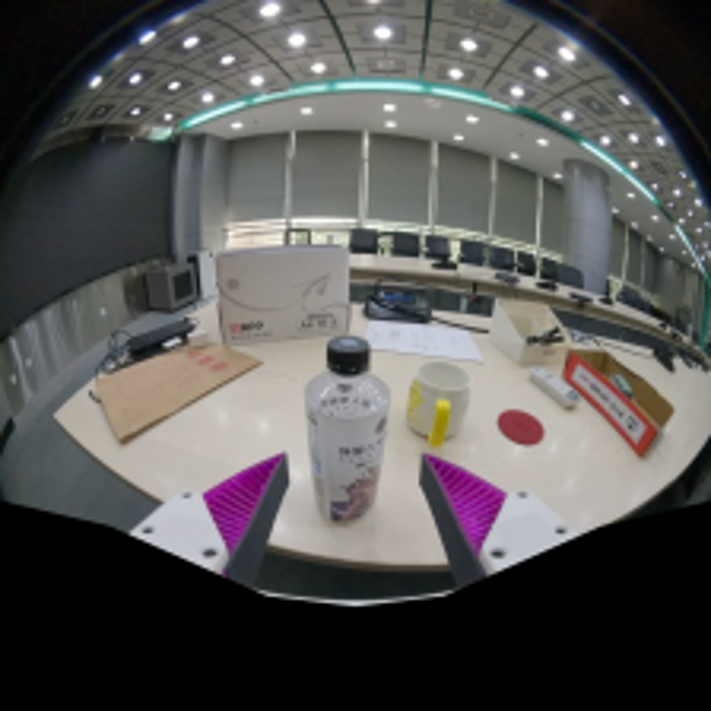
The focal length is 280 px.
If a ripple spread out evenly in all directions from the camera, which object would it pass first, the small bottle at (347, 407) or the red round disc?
The small bottle
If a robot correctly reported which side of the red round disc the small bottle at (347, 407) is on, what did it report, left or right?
Left
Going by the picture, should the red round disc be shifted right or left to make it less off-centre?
Left
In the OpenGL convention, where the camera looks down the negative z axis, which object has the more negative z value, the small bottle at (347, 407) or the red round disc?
The red round disc
